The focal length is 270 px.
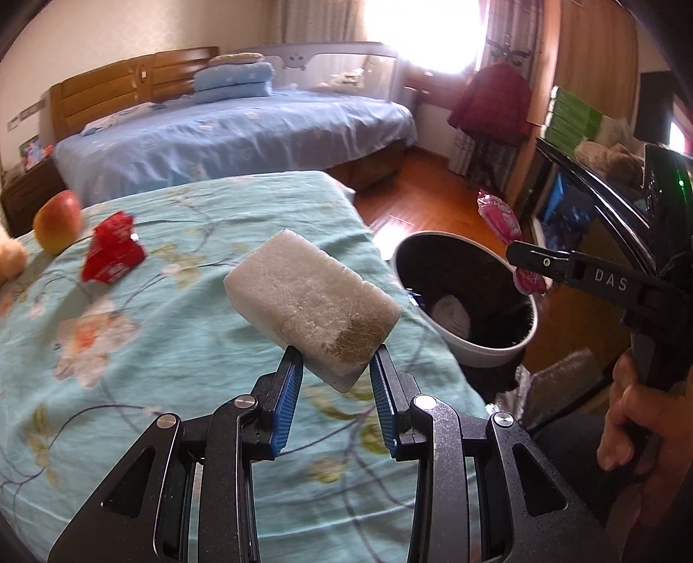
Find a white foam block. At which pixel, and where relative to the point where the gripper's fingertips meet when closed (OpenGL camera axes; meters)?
[312, 303], offset (-0.010, 0.027, 0.012)

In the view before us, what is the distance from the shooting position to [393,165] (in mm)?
1598

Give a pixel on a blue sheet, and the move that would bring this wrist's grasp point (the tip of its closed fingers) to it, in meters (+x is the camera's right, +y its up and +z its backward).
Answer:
(243, 139), offset (-0.226, 0.396, -0.436)

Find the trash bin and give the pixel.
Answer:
(493, 346)

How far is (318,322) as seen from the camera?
11.3 cm

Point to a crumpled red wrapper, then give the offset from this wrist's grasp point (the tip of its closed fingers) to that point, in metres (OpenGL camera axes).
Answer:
(113, 255), offset (-0.221, 0.065, -0.068)

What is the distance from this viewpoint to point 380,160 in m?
1.35

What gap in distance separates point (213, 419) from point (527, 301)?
0.36 meters

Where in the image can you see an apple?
(58, 221)

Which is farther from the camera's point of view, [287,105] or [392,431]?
[287,105]

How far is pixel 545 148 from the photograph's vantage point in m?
0.83

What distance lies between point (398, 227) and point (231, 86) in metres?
1.38

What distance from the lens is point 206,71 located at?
112.6 centimetres

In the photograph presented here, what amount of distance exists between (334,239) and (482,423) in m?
0.23

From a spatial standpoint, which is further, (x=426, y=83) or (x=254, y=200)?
(x=426, y=83)

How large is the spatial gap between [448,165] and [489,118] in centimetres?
71.7

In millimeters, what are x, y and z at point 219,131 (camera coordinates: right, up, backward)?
(-279, 376, -530)

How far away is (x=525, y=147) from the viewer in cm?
132.7

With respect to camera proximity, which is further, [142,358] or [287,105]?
[287,105]

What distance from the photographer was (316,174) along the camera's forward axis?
0.41 meters

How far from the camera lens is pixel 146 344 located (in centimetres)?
16.8

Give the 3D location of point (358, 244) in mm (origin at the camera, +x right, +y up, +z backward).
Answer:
(25, 43, -280)

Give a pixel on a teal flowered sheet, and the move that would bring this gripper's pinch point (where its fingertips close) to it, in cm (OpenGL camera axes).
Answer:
(173, 303), offset (-13.8, 1.9, -6.9)
